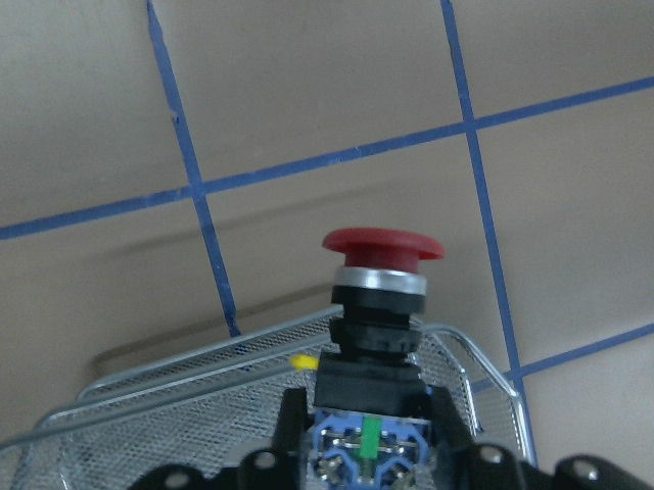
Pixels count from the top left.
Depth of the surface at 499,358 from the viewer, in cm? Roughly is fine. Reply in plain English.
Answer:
The surface at 499,358 is at a depth of 44 cm.
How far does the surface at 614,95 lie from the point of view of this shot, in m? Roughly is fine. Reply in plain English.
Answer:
The depth of the surface at 614,95 is 0.44 m.
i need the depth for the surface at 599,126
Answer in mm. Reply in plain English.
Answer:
The depth of the surface at 599,126 is 441 mm.
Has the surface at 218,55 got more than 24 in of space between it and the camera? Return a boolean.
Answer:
False
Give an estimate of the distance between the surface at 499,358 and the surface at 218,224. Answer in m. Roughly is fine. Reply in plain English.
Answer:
From the surface at 499,358 to the surface at 218,224 it is 0.28 m.
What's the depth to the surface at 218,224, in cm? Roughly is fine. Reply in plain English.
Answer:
The camera sees the surface at 218,224 at a depth of 38 cm.
